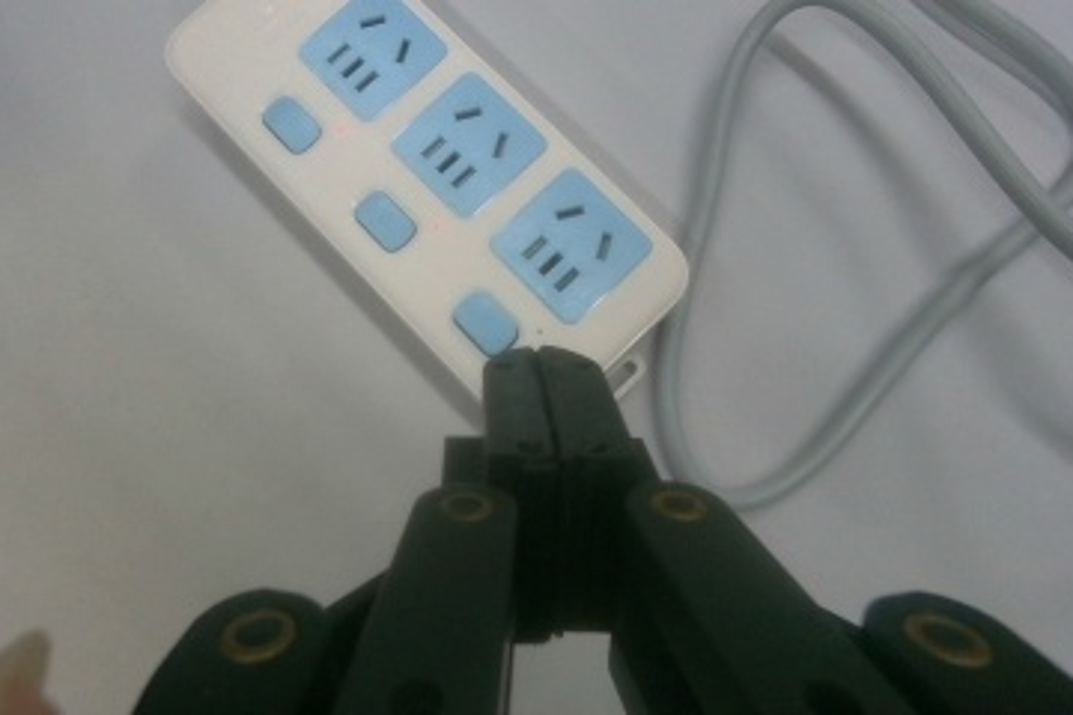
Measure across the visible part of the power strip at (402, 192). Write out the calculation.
Physical size ≈ 7.0 cm
Edges: (340, 255), (509, 87)
Size in the image = sqrt((509 - 340)^2 + (255 - 87)^2) = 238 px
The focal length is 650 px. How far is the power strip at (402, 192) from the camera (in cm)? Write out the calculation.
Depth = focal length * physical size / size in the image = 650 * 7.0 / 238 = 19.1 cm
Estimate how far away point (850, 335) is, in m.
0.20
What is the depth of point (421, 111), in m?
0.19
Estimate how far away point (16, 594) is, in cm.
20.6
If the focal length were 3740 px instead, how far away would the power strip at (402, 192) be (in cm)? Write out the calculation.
Depth = focal length * physical size / size in the image = 3740 * 7.0 / 238 = 110.0 cm
